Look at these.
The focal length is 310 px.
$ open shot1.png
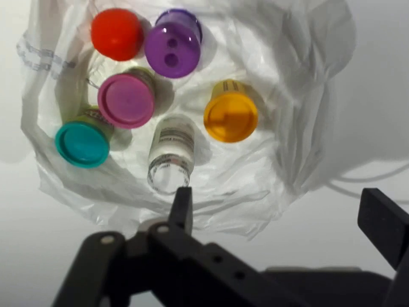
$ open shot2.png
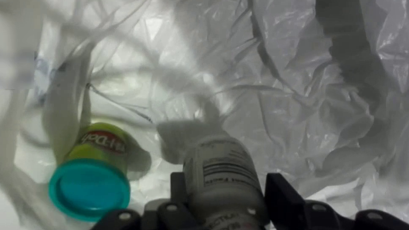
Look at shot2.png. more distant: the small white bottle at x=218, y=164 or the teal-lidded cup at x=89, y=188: The teal-lidded cup
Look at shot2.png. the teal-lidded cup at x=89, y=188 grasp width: 45 mm
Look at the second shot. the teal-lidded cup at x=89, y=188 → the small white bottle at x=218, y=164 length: 81 mm
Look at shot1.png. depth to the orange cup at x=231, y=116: 296 mm
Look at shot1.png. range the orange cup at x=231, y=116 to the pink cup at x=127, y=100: 96 mm
